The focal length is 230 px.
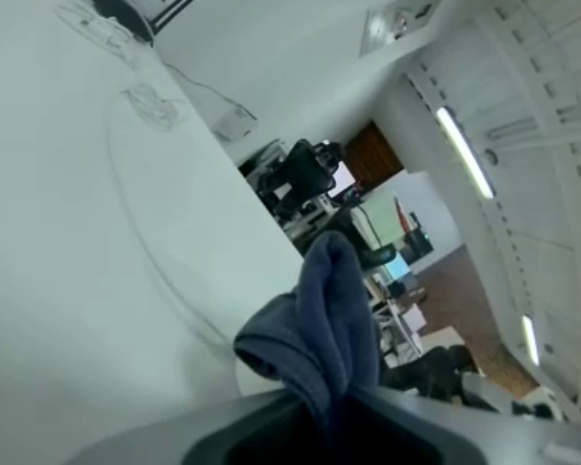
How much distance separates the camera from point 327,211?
2381 mm

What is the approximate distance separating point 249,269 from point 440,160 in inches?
156.22

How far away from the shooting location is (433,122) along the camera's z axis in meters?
2.935

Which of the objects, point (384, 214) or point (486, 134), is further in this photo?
point (486, 134)

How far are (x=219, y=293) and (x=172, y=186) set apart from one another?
0.138 meters

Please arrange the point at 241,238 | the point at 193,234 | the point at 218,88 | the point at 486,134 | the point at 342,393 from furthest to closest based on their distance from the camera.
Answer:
the point at 486,134 → the point at 218,88 → the point at 241,238 → the point at 193,234 → the point at 342,393

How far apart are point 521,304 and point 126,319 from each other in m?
4.918

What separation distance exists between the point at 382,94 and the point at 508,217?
259.3 centimetres

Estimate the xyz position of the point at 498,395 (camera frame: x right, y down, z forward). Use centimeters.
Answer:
(17.4, 13.1, 11.7)

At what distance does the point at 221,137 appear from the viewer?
133.0 centimetres

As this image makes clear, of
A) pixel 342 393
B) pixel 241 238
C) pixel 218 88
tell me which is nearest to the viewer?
pixel 342 393

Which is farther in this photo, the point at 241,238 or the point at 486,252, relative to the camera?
the point at 486,252

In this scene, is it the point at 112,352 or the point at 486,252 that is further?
the point at 486,252

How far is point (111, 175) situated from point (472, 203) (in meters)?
4.143

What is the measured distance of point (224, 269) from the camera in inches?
9.63

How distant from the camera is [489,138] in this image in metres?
2.162

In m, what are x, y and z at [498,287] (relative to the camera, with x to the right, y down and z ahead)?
(3.746, 0.867, 3.123)

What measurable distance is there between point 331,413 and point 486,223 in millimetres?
4233

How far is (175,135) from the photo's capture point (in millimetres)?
344

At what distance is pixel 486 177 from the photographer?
2078 mm

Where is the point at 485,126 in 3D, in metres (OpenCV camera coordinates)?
(2.236, -1.365, 2.138)

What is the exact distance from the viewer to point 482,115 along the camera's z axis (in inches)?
81.98

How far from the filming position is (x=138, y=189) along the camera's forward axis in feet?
0.664
